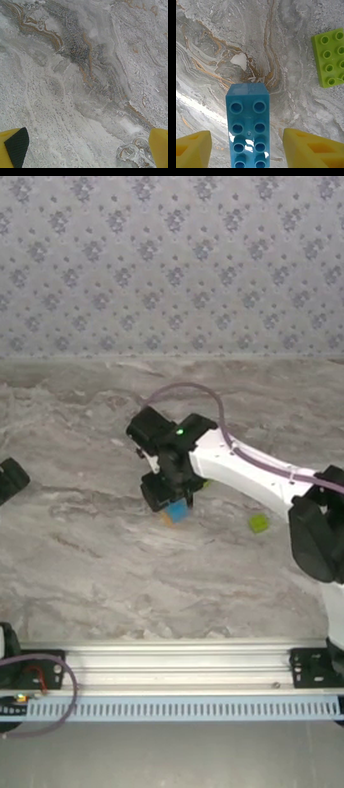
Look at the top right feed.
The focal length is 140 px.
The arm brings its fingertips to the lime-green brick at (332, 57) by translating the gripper ninety-eight millimetres to the right, thirty-three millimetres up and eighty-three millimetres forward.
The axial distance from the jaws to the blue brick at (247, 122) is fourteen millimetres.
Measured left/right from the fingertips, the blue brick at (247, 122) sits one millimetre to the right.
